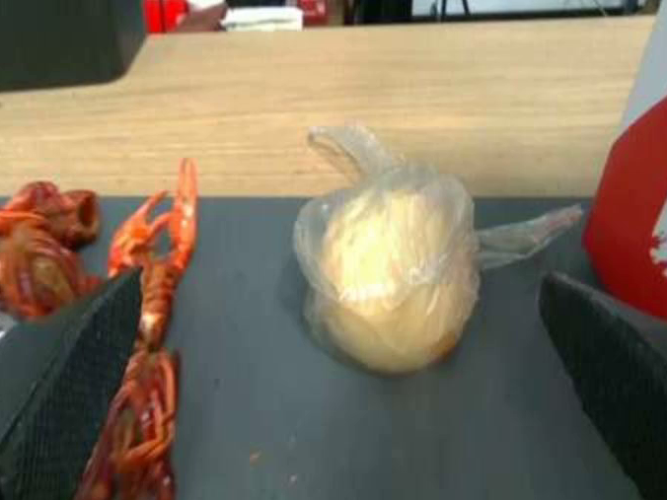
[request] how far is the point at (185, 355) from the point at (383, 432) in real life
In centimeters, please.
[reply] 11.1 cm or so.
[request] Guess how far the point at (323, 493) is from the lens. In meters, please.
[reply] The camera is 0.204 m from the point at (323, 493).
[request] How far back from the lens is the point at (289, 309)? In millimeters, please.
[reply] 279 mm or so.
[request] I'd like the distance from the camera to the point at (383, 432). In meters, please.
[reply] The depth is 0.223 m.
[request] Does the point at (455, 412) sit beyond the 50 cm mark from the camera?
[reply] no
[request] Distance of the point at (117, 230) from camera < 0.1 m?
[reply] no
